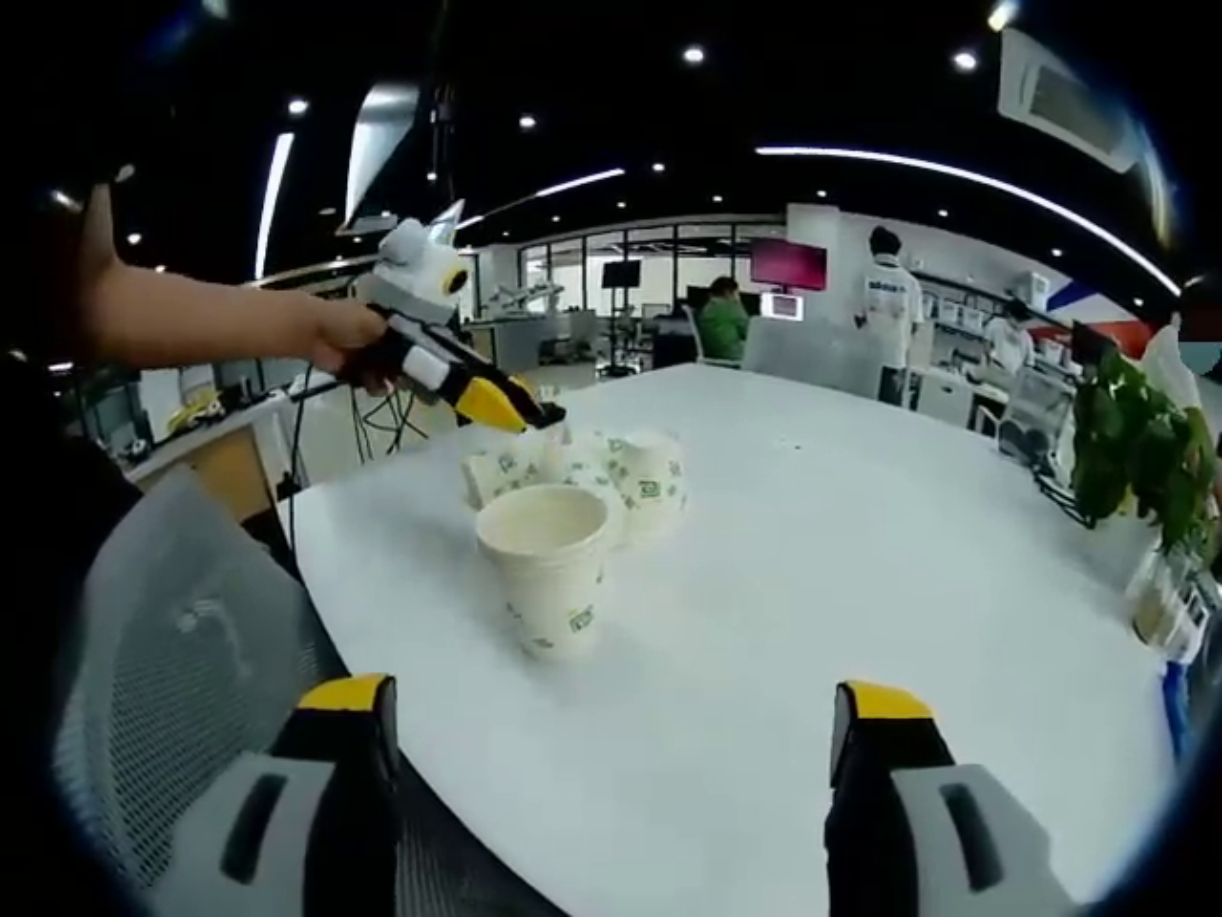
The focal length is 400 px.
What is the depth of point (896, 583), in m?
0.285
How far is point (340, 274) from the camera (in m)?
4.601
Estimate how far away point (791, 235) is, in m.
3.840
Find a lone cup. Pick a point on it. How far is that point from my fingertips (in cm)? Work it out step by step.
Where the fingertips would meet: at (646, 657), depth ≈ 12.8 cm
Lone cup: at (547, 568), depth ≈ 19.7 cm
Ahead = object depth - fingertip depth = 19.7 - 12.8 = 6.9 cm
Right of the fingertips ≈ -4.4 cm
Down from the fingertips ≈ -1.8 cm
Distance = √(ahead² + right² + down²) = √(6.9² + (-4.4)² + (-1.8)²) = 8.4 cm
